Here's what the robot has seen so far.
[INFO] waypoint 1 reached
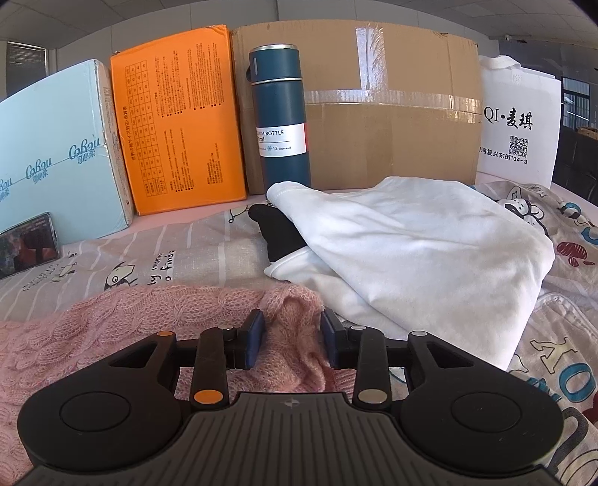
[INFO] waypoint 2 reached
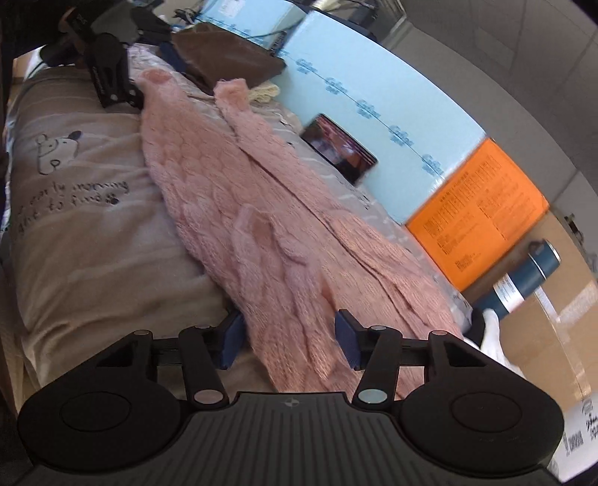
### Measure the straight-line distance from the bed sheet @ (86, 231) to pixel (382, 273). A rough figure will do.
26 centimeters

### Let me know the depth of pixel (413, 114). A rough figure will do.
47 centimeters

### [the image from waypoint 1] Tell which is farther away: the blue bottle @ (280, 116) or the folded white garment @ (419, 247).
the blue bottle

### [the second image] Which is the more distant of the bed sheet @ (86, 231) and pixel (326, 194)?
pixel (326, 194)

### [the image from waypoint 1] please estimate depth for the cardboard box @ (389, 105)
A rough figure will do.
37 centimeters

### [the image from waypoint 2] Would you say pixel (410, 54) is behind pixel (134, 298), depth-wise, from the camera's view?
yes

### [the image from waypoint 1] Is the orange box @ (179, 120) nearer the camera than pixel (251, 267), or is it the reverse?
pixel (251, 267)

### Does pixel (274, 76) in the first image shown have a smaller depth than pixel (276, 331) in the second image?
no

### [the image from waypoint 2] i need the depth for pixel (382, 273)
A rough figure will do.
27 centimeters

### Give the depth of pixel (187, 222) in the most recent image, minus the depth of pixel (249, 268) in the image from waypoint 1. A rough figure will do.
-7 centimeters

